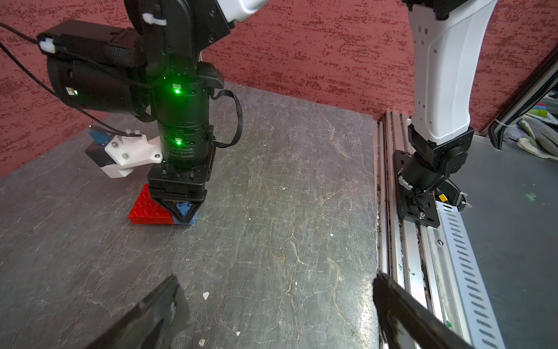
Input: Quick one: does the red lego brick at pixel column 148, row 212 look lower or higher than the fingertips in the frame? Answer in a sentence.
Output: In the frame, the red lego brick at pixel column 148, row 212 appears higher than the fingertips.
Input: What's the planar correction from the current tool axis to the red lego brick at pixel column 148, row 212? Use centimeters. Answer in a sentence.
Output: The sideways and vertical offset from the gripper's axis to the red lego brick at pixel column 148, row 212 is 20.8 centimeters left and 11.0 centimeters down.
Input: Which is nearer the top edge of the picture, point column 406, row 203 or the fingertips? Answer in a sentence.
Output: Point column 406, row 203 is closer to the top edge than the fingertips.
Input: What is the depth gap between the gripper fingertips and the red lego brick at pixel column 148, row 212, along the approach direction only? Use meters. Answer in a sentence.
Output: The approach-axis offset between the TCP and the red lego brick at pixel column 148, row 212 is 0.195 meters.
